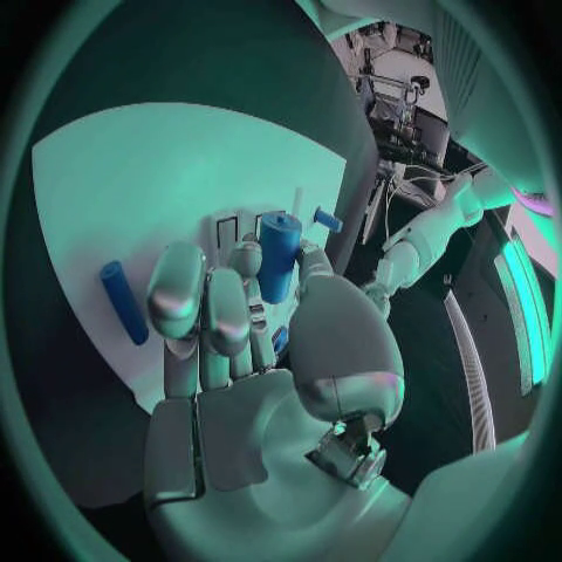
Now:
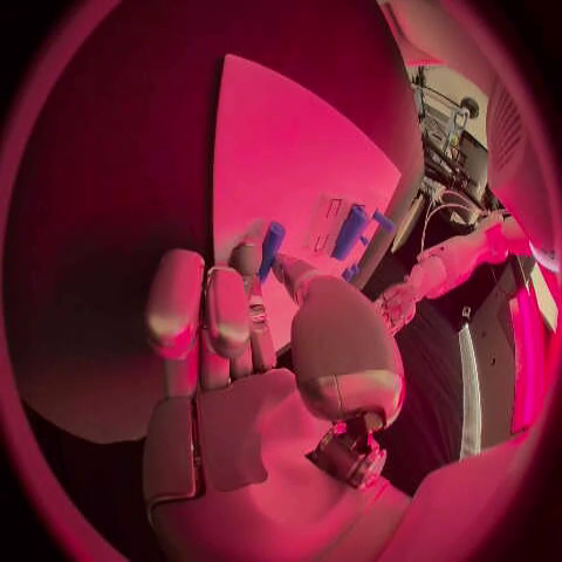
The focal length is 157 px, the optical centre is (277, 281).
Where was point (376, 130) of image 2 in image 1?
[284, 111]
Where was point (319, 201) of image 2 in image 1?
[206, 231]
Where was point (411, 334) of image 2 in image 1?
[396, 319]
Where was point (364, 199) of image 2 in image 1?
[292, 203]
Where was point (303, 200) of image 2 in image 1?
[178, 239]
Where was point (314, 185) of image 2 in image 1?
[188, 214]
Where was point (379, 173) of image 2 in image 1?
[309, 165]
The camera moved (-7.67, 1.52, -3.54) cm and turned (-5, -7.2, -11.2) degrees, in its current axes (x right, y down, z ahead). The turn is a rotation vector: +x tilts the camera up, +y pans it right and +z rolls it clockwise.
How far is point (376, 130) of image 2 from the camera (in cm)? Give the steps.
Same point in image 1: (284, 111)
Lens distortion: too large to triangulate
Estimated depth ≈ 13.9 cm
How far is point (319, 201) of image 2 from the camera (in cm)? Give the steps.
Same point in image 1: (206, 231)
Lens distortion: too large to triangulate
Estimated depth ≈ 15.3 cm
